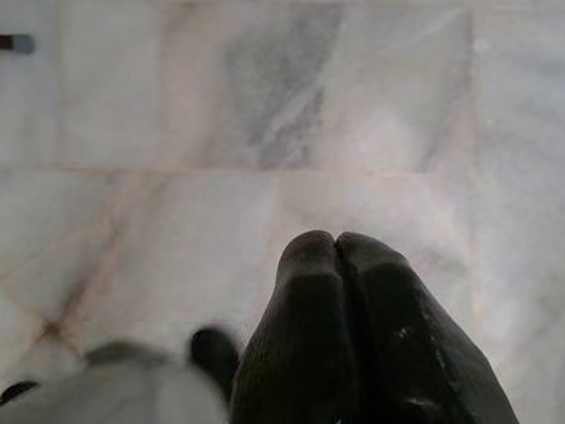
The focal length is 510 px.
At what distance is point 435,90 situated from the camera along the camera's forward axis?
2.317 feet

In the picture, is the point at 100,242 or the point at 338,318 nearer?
the point at 338,318

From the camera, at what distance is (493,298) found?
0.661 meters

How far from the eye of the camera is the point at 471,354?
0.208ft

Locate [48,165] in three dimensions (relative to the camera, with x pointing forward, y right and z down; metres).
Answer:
(0.709, -0.331, -0.065)

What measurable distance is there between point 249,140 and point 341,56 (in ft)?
0.589

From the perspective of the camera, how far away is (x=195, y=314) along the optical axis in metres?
0.668

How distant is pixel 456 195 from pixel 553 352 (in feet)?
0.779

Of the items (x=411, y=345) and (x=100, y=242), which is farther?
(x=100, y=242)

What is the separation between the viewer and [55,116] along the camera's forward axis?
72.3cm

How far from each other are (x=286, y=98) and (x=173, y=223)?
0.236 metres

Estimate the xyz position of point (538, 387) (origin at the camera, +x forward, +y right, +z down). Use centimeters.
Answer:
(64.4, 33.1, 22.6)

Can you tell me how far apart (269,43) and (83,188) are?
33.5 centimetres

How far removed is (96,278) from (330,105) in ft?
1.311

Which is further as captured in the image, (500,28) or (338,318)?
(500,28)

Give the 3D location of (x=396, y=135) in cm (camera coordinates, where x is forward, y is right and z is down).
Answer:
(69.8, 15.9, -10.6)

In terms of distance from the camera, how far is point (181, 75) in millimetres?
725

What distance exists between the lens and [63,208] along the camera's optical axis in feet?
2.287

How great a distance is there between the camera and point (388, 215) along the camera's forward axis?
2.235 feet

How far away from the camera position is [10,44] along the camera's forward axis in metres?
0.720

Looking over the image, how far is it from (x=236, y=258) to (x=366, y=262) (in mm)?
609
